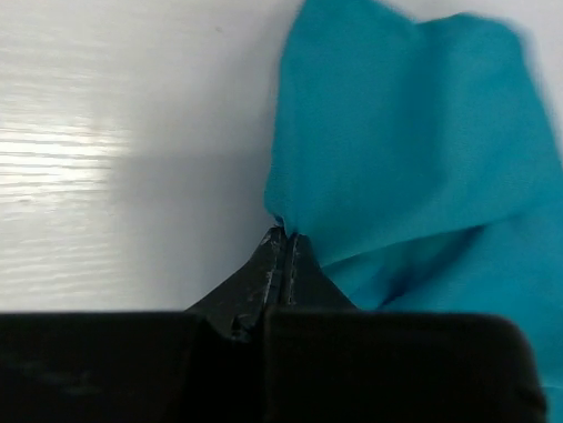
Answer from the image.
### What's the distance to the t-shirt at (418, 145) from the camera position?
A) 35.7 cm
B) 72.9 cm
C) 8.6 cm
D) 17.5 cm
D) 17.5 cm

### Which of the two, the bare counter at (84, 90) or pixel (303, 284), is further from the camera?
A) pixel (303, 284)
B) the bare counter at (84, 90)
B) the bare counter at (84, 90)

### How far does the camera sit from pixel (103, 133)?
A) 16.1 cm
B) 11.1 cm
A) 16.1 cm

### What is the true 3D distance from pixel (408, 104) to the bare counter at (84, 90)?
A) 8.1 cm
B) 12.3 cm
B) 12.3 cm

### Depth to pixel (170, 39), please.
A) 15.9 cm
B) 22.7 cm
A) 15.9 cm

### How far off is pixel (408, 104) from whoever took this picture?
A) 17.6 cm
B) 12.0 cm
A) 17.6 cm

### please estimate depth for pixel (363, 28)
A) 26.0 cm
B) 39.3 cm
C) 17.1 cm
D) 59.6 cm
C) 17.1 cm

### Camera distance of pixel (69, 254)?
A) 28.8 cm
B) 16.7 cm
B) 16.7 cm

